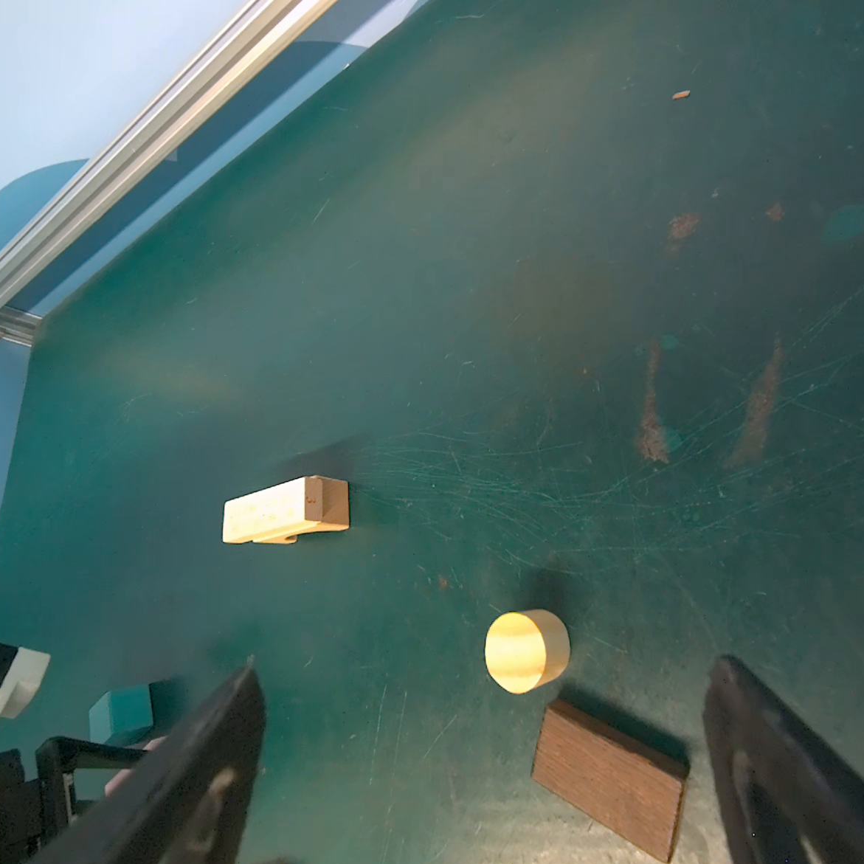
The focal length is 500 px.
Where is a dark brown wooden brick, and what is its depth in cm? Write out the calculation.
Position in the image: (609, 779)
Endpoints: (590, 816), (634, 739)
Span in the image = √((634 − 590)² + (816 − 739)²) = 89 px
Real span ≈ 3.5 cm
Distance from the camera = focal length × real span / span in the image = 500 × 3.5 / 89 = 19.7 cm
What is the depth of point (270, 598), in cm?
35.0
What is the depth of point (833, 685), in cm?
18.7
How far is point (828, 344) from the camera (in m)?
0.213
